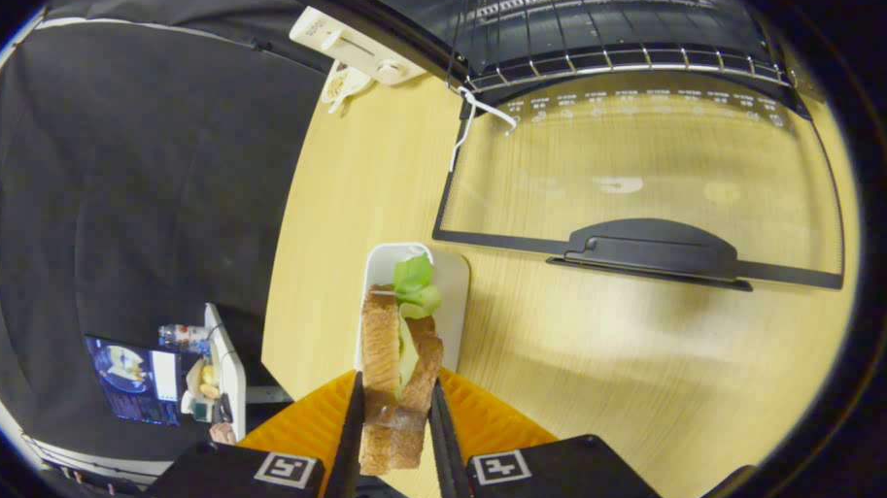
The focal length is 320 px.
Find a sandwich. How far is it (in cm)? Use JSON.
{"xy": [392, 404], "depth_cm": 11.8}
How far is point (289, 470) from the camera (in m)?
0.060
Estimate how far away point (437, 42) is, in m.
0.172
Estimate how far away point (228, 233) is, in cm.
91.3
